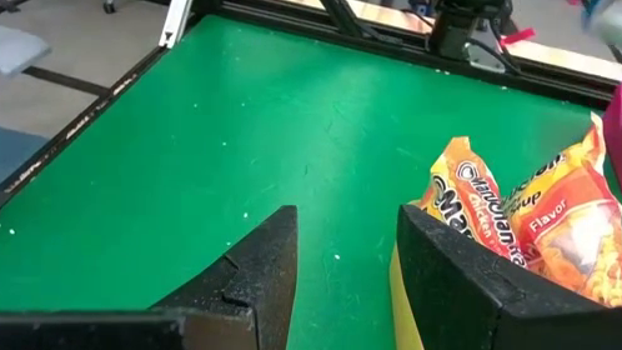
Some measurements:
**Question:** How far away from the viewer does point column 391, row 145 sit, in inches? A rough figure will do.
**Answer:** approx. 18 in

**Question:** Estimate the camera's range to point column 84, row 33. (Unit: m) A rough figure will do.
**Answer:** approx. 2.09 m

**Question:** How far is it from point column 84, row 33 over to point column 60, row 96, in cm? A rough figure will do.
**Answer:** approx. 57 cm

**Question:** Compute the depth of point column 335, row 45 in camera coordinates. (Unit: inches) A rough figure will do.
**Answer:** approx. 23 in

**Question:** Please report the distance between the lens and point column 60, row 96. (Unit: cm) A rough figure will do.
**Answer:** approx. 171 cm

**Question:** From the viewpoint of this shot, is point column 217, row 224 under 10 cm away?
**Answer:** nope

